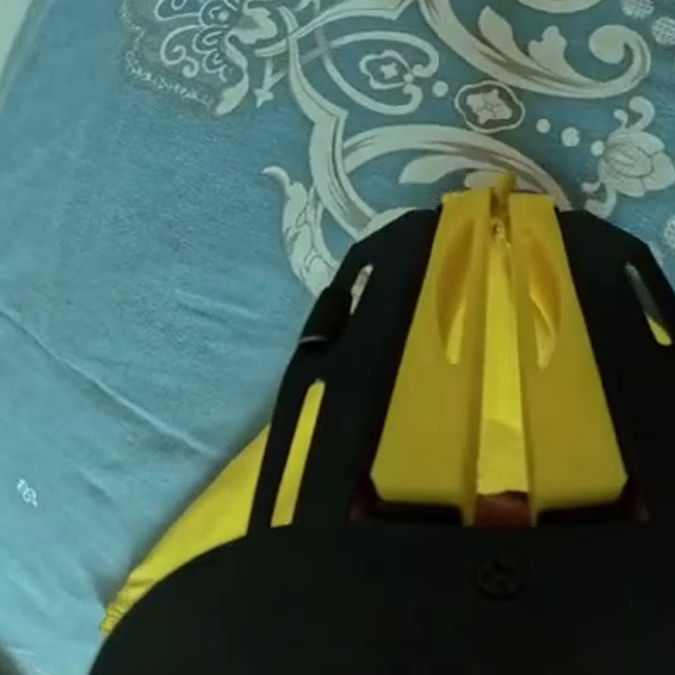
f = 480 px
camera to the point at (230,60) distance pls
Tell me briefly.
The depth is 11 inches.
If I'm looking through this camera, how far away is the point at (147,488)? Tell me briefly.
Depth: 16 inches.
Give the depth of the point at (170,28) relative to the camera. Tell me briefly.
Roughly 12 inches.
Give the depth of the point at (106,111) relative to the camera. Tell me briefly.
I'd say 13 inches.
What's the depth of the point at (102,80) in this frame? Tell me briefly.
I'd say 13 inches.
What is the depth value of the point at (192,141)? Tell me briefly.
I'd say 12 inches.
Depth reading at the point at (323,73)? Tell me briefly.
11 inches from the camera.
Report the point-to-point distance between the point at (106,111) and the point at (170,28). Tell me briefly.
3 inches or so.
